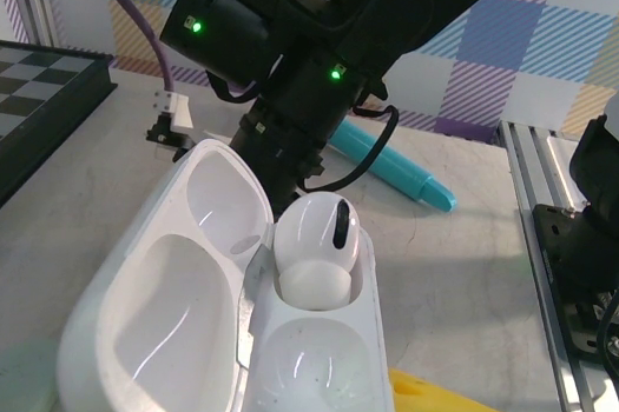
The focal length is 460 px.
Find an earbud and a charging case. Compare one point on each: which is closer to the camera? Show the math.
Earbud: pixel (317, 228), depth ≈ 7.6 cm
Charging case: pixel (178, 376), depth ≈ 5.5 cm
Compare the depths: 5.5 < 7.6
Closer to the camera: charging case
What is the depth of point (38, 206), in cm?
43.2
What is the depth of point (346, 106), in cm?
28.6
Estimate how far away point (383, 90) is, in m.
0.277
